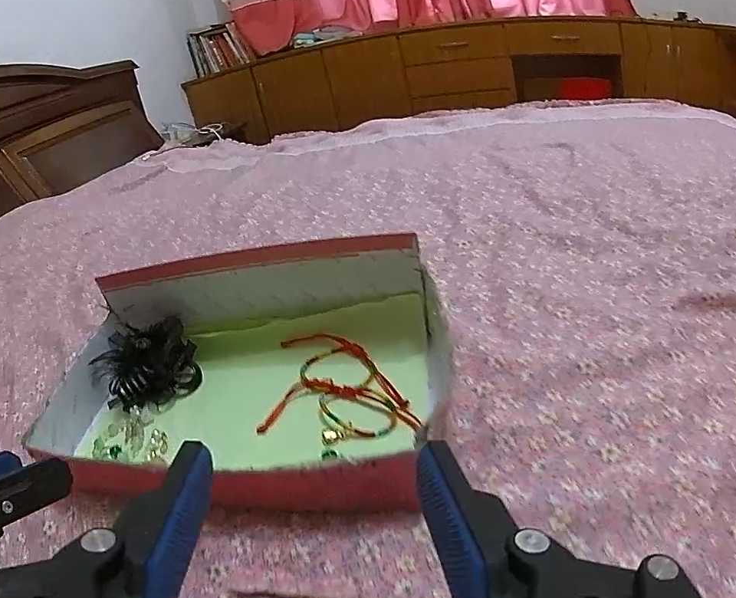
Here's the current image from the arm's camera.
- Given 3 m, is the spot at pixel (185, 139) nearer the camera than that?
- yes
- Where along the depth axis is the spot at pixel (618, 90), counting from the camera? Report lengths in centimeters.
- That's 202.7 cm.
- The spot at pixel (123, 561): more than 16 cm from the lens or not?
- no
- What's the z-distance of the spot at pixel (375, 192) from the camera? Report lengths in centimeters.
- Its depth is about 60.4 cm.
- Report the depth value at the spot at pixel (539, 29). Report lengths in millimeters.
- The depth is 1920 mm.
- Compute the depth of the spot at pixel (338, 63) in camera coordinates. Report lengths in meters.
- 2.134 m.
